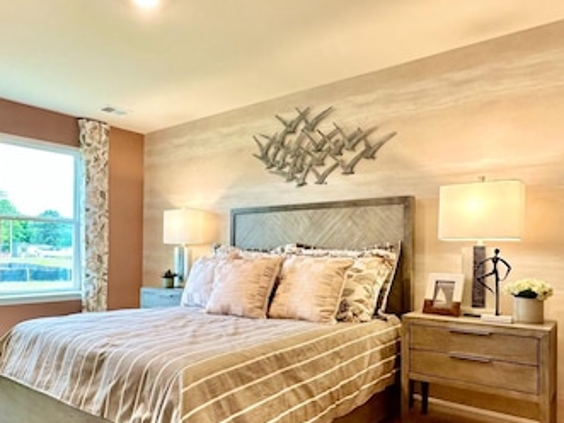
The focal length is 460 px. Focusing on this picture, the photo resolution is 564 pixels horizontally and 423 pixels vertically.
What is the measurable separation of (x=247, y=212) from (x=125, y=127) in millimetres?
1872

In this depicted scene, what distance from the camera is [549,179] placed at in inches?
121

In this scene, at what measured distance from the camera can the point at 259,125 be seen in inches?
170

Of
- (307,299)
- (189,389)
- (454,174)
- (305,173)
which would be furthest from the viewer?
(305,173)

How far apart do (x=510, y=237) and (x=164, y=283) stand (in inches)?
120

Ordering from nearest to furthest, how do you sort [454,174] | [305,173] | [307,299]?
[307,299], [454,174], [305,173]

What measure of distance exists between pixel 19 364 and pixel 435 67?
3.23 meters

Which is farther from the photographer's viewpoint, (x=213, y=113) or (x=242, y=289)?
(x=213, y=113)

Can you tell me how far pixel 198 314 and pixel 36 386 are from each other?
112cm

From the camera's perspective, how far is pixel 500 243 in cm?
319

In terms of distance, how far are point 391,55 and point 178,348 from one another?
257cm

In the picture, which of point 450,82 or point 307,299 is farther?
point 450,82

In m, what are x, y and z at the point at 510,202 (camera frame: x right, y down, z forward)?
(1.19, -0.02, 2.76)

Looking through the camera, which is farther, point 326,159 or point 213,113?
point 213,113

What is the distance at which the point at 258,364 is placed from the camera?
1.91m

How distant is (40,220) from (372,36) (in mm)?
3352

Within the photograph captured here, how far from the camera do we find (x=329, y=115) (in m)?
3.94

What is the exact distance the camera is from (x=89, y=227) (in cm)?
450

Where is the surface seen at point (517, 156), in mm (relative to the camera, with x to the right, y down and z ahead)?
(1389, -306, 3177)

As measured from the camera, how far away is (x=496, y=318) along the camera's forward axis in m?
2.80

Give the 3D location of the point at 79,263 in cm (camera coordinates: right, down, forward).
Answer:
(-217, 56, 460)

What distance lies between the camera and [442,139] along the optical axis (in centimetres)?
344

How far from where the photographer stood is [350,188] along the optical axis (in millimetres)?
3792
